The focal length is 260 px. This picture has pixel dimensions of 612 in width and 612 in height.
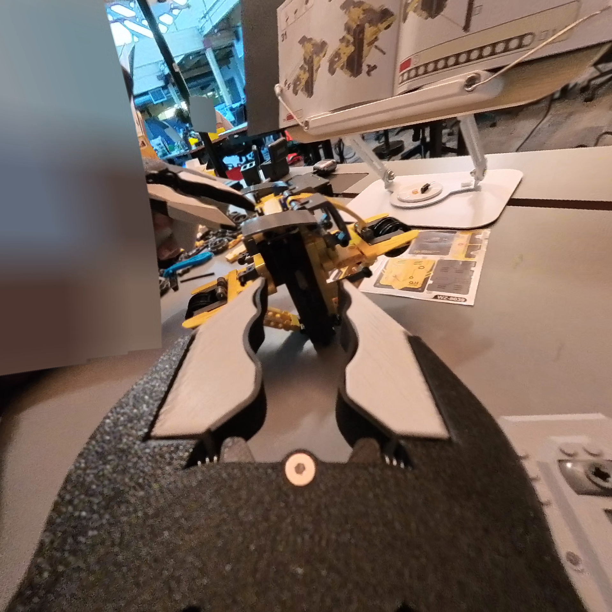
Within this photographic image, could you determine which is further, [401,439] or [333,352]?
[333,352]

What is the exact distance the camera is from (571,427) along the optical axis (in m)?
0.12

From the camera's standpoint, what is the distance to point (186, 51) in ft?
15.67

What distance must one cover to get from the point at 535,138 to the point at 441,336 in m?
3.02

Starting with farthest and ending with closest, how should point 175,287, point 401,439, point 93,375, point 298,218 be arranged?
1. point 175,287
2. point 93,375
3. point 298,218
4. point 401,439

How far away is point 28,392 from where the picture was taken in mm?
327

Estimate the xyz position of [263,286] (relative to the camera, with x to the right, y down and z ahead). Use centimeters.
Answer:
(-2.1, -0.9, 12.5)

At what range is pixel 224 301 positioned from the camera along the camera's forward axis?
0.692 ft

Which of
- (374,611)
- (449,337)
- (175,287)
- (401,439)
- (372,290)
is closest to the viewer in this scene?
(374,611)

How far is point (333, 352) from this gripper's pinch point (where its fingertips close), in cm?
9.7

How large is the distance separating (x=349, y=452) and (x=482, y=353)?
11.8 centimetres

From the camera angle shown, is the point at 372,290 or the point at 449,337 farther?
the point at 372,290

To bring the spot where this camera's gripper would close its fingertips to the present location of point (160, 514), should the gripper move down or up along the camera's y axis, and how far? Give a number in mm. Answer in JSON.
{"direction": "down", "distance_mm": 51}

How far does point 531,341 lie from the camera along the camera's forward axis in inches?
7.14

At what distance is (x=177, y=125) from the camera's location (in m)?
4.13

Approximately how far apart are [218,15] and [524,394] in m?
7.57

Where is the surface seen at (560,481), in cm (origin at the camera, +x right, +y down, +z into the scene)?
(10.0, 6.9, 10.1)

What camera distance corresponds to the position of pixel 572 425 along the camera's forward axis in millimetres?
115

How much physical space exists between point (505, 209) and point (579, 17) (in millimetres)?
171

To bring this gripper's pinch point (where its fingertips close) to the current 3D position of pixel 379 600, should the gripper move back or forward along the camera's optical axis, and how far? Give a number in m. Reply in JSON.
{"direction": "back", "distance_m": 0.115}

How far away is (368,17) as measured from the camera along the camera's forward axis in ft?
0.80

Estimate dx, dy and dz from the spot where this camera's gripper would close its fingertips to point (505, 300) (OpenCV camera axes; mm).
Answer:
(166, 10, 61)

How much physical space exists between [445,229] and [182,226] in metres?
0.30

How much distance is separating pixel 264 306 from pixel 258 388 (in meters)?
0.06

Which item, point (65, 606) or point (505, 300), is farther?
point (505, 300)

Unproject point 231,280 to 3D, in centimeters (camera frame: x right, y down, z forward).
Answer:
(-6.5, -2.2, 22.5)

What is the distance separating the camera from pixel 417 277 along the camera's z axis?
0.872 ft
